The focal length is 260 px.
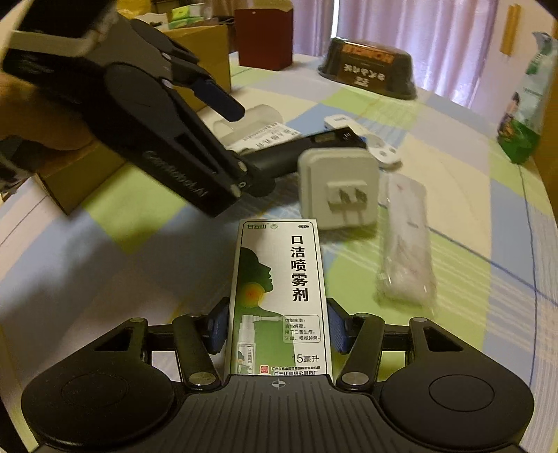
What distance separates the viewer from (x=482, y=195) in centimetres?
25.4

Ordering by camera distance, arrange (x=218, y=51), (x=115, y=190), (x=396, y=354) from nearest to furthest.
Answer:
(x=396, y=354) → (x=115, y=190) → (x=218, y=51)

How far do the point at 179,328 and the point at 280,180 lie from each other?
0.198m

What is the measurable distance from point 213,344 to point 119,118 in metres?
0.097

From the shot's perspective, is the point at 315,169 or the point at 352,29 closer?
the point at 315,169

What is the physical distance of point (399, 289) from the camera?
16.9 cm

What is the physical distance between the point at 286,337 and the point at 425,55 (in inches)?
58.29

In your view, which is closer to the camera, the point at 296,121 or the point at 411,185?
the point at 411,185

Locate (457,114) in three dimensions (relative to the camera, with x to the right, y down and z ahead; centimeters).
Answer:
(37.1, -26.3, 39.9)

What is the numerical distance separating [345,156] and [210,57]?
0.964ft

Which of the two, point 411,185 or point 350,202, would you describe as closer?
point 350,202

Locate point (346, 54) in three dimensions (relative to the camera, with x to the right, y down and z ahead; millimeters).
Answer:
(131, -355, 392)

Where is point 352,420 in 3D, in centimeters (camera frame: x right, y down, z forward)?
(1.5, 3.7, 4.3)

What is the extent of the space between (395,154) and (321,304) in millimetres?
225

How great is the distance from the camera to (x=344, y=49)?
1.271 ft

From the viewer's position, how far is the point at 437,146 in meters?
0.311

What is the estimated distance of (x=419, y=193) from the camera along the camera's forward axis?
0.239 m

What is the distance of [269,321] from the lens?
0.399 feet

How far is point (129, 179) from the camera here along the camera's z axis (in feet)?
0.868

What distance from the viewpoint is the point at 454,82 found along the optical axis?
0.914m

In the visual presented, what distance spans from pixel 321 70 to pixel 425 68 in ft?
3.321

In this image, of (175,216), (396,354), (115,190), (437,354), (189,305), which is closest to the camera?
(437,354)

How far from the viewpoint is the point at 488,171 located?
0.286m
